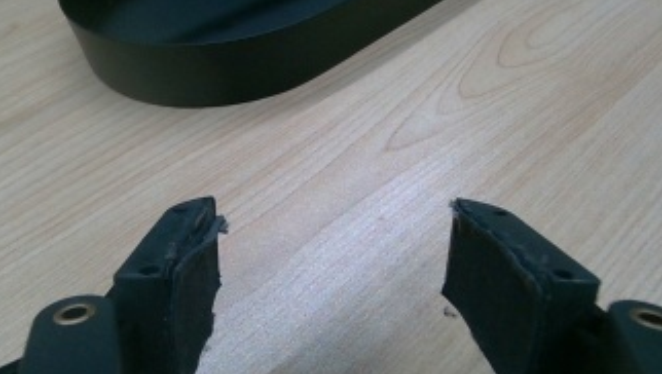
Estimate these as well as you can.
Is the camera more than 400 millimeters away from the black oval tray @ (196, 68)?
No

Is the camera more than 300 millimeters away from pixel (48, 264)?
No

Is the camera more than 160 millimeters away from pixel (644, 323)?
No

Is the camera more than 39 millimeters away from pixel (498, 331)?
Yes

